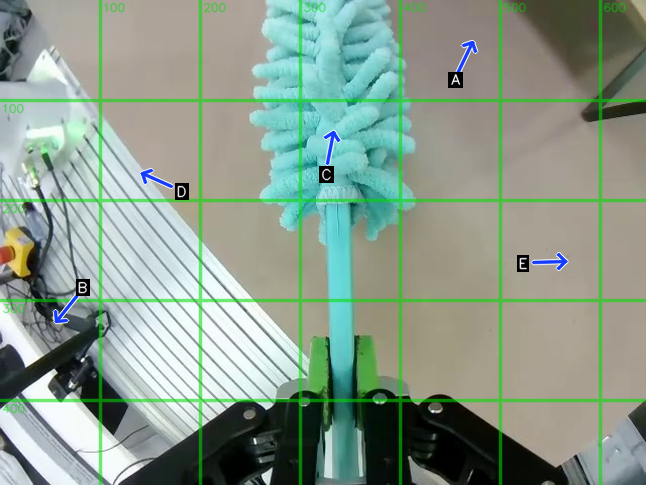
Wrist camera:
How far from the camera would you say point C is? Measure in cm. 12.2 centimetres
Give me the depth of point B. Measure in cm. 62.0 centimetres
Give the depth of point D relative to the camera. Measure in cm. 52.5 centimetres
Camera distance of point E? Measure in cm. 32.2 centimetres
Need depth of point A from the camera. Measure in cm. 28.5 centimetres
